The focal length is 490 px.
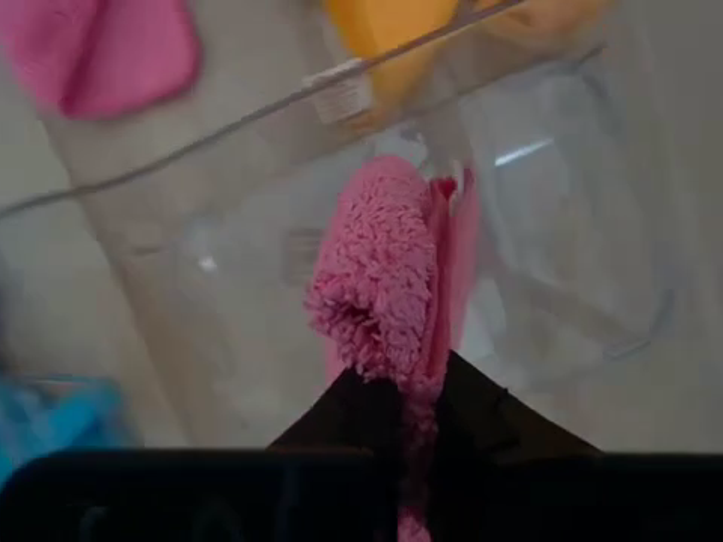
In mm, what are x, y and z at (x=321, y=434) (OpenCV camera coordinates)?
(-5, 21, 62)

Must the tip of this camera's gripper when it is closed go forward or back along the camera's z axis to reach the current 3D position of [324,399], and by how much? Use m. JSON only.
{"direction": "back", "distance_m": 0.036}

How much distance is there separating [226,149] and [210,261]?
5.5 centimetres

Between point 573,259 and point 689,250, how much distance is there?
6.0cm

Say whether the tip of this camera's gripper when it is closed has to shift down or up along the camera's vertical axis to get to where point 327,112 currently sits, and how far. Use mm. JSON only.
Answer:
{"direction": "up", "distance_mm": 97}

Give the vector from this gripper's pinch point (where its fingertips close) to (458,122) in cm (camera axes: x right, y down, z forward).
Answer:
(3.6, -9.2, 12.7)

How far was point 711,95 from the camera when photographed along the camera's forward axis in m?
0.24

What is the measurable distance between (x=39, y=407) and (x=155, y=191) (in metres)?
0.12

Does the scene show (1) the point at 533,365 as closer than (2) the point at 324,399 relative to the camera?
No

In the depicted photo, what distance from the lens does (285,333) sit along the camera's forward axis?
0.815 feet

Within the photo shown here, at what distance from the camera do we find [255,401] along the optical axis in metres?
0.25

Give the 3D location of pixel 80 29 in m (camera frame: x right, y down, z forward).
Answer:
(-0.122, -0.105, 0.212)

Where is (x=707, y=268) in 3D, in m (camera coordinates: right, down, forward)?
(0.177, -0.001, 0.246)

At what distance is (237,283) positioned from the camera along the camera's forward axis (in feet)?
0.81

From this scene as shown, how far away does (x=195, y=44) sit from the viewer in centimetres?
23.0

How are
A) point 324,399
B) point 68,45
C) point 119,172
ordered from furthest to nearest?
1. point 119,172
2. point 68,45
3. point 324,399

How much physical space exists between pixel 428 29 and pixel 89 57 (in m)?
0.15

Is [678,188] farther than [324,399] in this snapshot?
Yes

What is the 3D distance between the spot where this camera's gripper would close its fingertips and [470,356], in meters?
0.15

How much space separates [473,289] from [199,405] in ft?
0.50

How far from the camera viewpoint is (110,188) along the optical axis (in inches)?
9.44

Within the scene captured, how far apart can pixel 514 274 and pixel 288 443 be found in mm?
205

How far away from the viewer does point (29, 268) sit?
244 millimetres

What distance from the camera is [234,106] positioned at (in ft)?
0.77

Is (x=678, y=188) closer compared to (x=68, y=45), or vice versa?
(x=68, y=45)

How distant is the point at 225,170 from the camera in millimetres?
239

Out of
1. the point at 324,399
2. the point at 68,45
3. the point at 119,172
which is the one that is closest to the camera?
the point at 324,399
